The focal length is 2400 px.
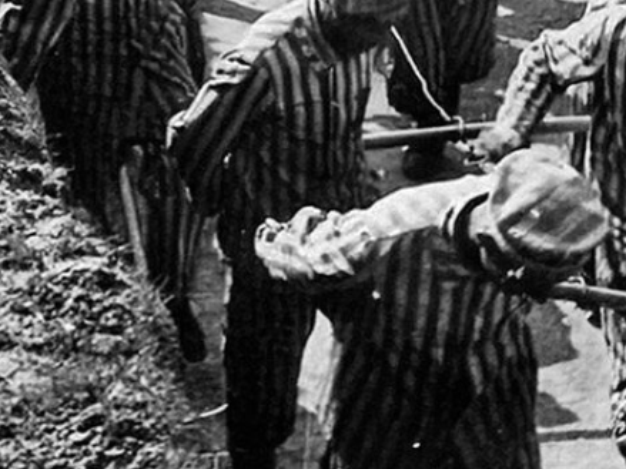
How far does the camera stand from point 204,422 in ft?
25.9

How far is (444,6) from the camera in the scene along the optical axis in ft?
32.0

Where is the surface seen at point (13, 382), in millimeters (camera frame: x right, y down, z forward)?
(-774, 383, 6249)

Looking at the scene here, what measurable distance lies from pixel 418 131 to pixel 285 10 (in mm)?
1528

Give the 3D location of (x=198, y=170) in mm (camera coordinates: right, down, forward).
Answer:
(-333, -188, 7018)

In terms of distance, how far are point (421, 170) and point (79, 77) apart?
2268mm

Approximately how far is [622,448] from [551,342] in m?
1.35

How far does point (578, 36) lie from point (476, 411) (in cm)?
158

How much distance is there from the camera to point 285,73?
6907 millimetres

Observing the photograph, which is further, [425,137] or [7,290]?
[425,137]

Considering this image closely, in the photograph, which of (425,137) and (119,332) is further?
(425,137)

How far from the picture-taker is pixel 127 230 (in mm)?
8358

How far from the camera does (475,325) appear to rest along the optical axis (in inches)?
239

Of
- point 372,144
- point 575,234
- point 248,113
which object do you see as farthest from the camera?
point 372,144

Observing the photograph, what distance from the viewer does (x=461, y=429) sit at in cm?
622

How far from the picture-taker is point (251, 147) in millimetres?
7088

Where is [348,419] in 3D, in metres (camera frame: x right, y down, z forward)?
(0.09, 0.49, 6.33)

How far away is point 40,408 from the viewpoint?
6122 mm

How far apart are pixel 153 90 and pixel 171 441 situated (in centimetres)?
233

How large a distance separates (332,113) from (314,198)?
0.90 feet

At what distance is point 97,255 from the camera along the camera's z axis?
6927 millimetres

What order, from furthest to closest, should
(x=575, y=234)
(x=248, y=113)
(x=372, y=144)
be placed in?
(x=372, y=144)
(x=248, y=113)
(x=575, y=234)
